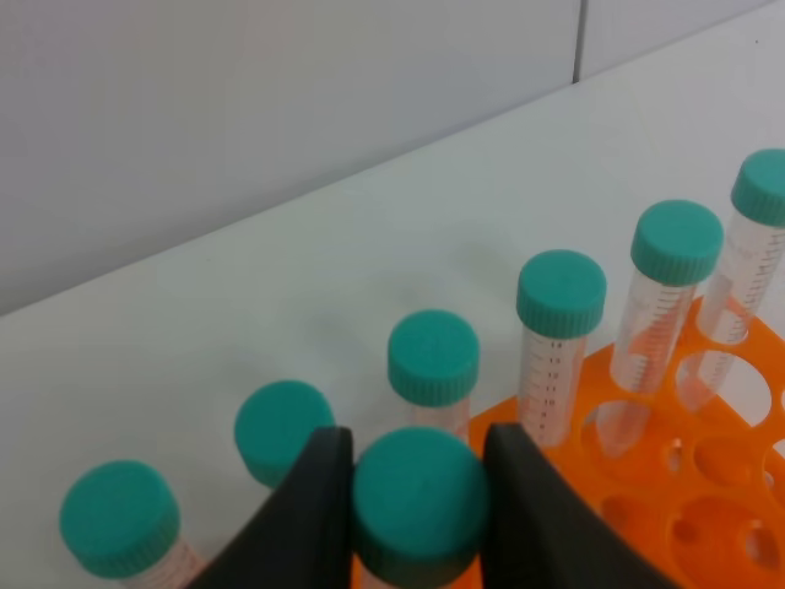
Relative to the camera, the test tube at (562, 282) sits at a depth of 21 centimeters.
The camera sees the teal screw cap at (432, 346) at a depth of 20 centimeters.
